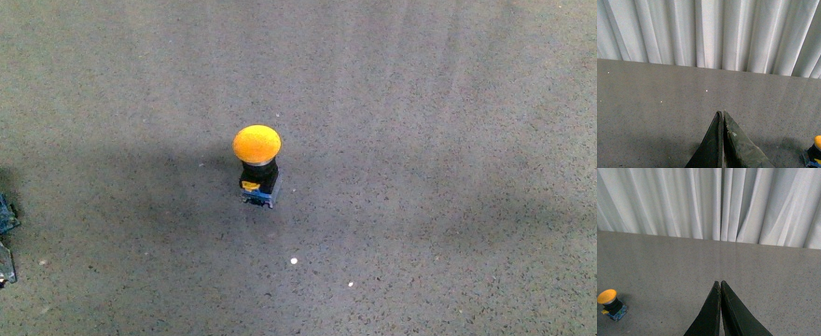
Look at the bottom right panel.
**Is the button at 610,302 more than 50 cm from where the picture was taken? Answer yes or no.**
no

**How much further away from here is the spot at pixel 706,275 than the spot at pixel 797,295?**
8.4 cm

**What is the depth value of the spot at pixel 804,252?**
55.4 cm

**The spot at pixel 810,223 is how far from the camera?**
53.8 cm

